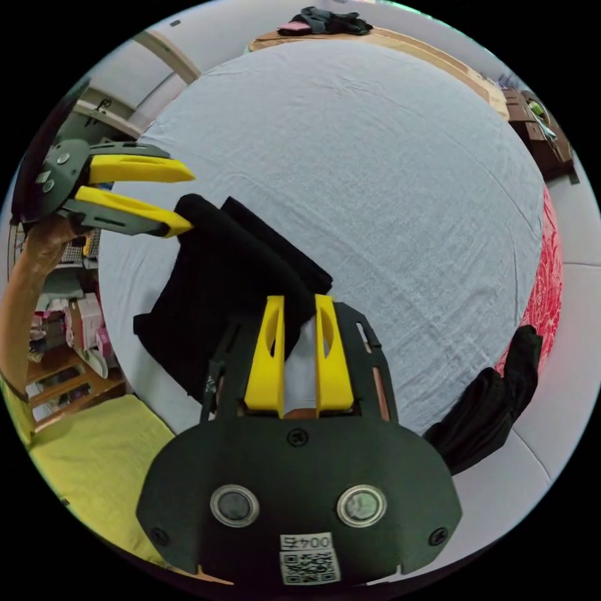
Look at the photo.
point 219,295 depth value: 0.240 metres
point 410,165 depth (from camera): 0.187 metres
estimated depth of point 149,267: 0.284 metres
measured depth of point 160,281: 0.281 metres
